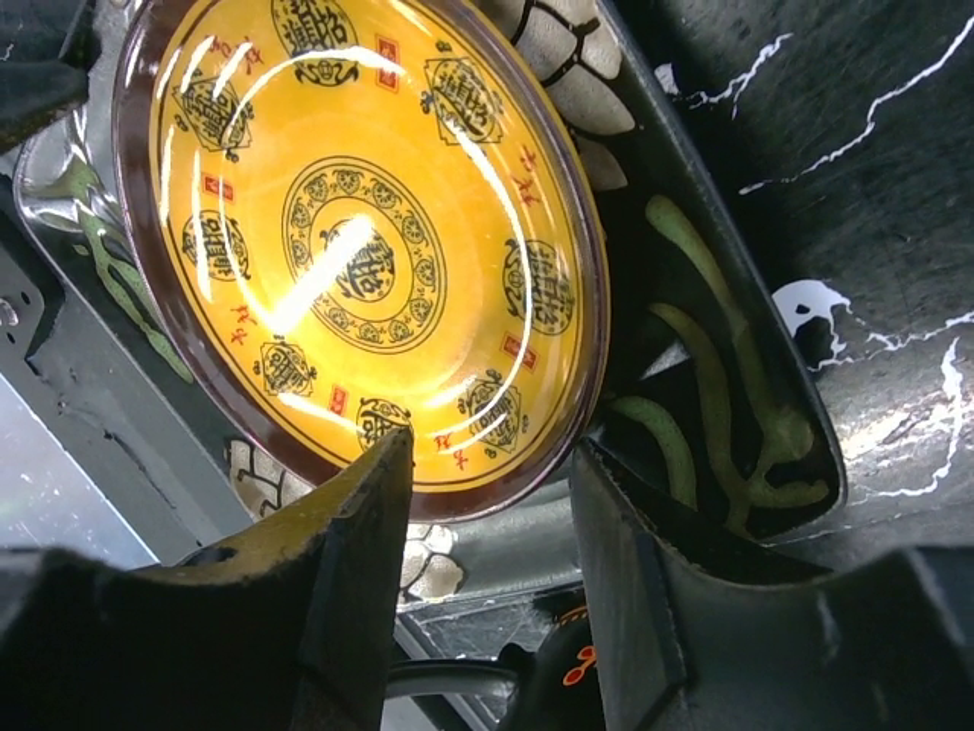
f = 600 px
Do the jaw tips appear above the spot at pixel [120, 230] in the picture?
No.
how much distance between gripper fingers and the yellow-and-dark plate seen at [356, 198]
About 0.073 metres.
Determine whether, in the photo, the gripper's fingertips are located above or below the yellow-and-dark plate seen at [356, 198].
Below.
